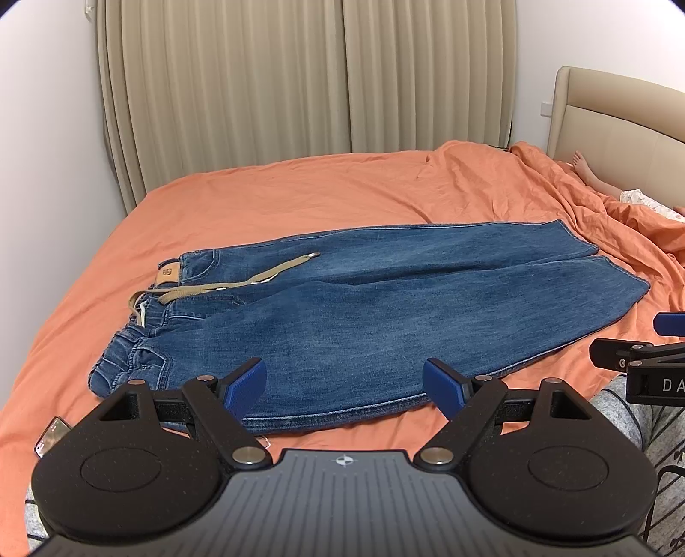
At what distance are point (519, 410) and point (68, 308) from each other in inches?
25.23

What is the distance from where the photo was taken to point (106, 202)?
4.229 feet

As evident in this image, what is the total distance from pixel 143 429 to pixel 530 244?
72.0 cm

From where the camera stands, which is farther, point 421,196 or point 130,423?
point 421,196

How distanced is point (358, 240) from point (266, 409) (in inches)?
14.65

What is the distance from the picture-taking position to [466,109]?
61.83 inches

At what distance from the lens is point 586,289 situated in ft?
1.57

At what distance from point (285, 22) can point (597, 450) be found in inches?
67.42

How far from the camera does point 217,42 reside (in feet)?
3.62

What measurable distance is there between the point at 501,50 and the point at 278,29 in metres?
1.27

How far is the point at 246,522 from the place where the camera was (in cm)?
4.3

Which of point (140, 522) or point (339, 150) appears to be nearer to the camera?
point (140, 522)

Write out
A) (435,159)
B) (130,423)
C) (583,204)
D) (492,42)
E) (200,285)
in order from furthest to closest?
(492,42) > (435,159) > (583,204) > (200,285) > (130,423)

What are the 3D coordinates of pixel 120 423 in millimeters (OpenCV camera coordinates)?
(-56, 33, 63)

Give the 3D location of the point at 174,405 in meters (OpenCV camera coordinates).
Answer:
(-0.053, 0.035, 0.088)

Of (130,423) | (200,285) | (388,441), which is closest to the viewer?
(130,423)

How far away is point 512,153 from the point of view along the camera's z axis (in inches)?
39.45

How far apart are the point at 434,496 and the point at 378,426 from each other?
0.869 ft

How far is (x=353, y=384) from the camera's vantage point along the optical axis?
1.137 ft

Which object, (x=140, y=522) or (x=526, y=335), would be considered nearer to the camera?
(x=140, y=522)

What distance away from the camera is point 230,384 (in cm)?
10.5

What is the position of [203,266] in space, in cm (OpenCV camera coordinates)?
(-24.2, -4.8, 52.6)

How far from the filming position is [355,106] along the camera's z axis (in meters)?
1.46
